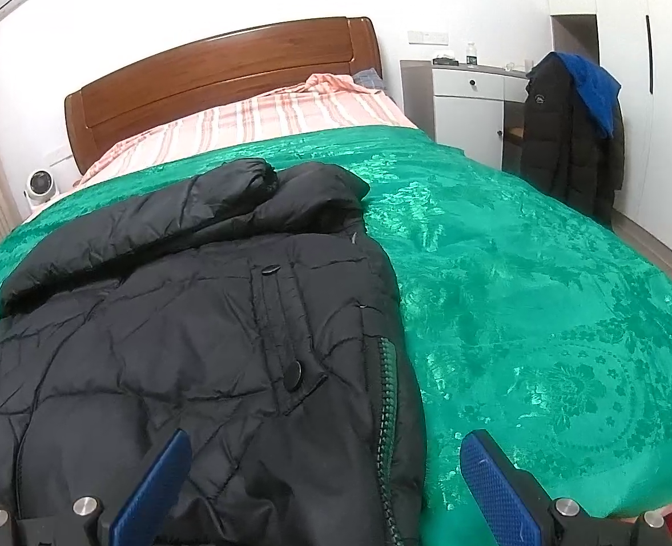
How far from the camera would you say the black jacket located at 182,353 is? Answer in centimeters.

19.3 cm

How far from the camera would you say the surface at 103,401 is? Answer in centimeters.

16.1 cm

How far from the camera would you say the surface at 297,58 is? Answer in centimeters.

162.1 cm

